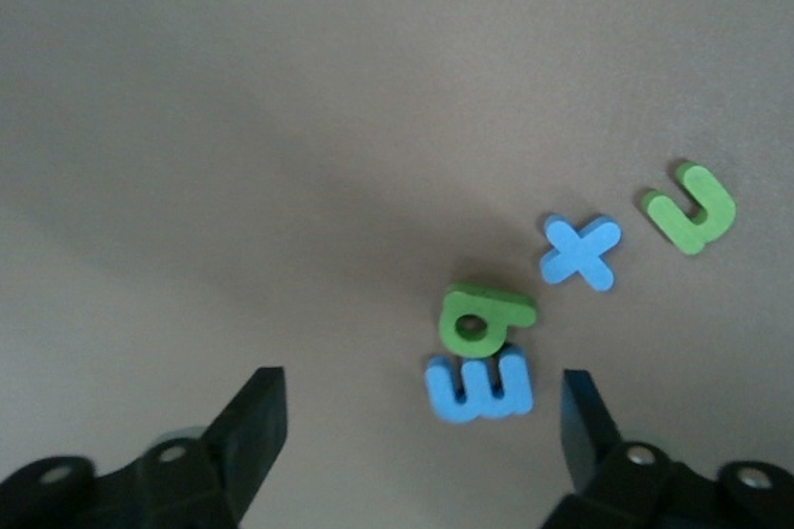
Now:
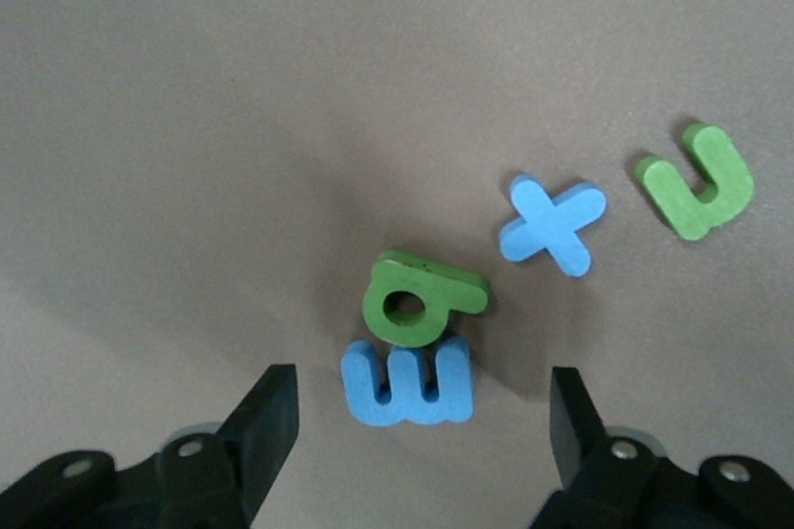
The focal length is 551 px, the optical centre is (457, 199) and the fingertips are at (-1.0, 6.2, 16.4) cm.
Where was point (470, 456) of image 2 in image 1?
[534, 441]
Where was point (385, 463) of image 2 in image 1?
[466, 452]
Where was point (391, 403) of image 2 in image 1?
[467, 404]
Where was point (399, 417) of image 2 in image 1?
[475, 414]
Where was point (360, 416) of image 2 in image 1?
[443, 416]
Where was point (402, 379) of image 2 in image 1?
[474, 384]
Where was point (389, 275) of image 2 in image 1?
[457, 303]
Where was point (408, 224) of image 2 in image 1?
[468, 260]
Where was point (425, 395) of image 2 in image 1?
[493, 395]
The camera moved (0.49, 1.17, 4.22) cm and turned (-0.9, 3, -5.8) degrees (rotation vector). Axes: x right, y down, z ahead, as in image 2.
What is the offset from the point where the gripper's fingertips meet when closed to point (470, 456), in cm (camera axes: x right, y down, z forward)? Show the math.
In image 1: (534, 441)
Lens distortion: small
With the camera's turn undone = (534, 441) rotated by (0.9, -3, 5.8) degrees = (480, 435)
Parallax in y = 435 - 456 = -21 px
Pixels from centre = 435 - 199 = 236 px
Depth = (focal length * move down - pixels from centre * move ahead) / parallax = (551 * 1.17 - 236 * 4.22) / (-21) = (644.67 - 995.92) / (-21) = -351.25 / (-21) = 16.7 cm
Right of the camera = (x - centre x) * depth / focal length = (470 - 457) * 16.7 / 551 = 0.4 cm
Down from the camera = (y - centre y) * depth / focal length = (456 - 199) * 16.7 / 551 = 7.8 cm
From the fingertips = (right, down, depth) - fingertips = (0.4, 7.8, 16.7) - (-1.0, 6.2, 16.4) = (1.4, 1.6, 0.3) cm
Is that point where the fingertips would close? maybe
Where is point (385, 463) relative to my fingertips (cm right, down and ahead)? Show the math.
In image 1: (466, 452)
Lens distortion: small
With the camera's turn undone = (466, 452) rotated by (0.9, -3, 5.8) degrees = (412, 440)
Parallax in x = 412 - 385 = 27 px
Pixels from centre = 412 - 457 = -45 px
Depth = (focal length * move right - pixels from centre * move ahead) / parallax = (551 * 0.49 - (-45) * 4.22) / 27 = (269.99 - (-189.9)) / 27 = 459.89 / 27 = 17.0 cm
Right of the camera = (x - centre x) * depth / focal length = (385 - 457) * 17.0 / 551 = -2.2 cm
Down from the camera = (y - centre y) * depth / focal length = (463 - 199) * 17.0 / 551 = 8.1 cm
From the fingertips = (right, down, depth) - fingertips = (-2.2, 8.1, 17.0) - (-1.0, 6.2, 16.4) = (-1.2, 1.9, 0.6) cm
Is that point where the fingertips would close? no
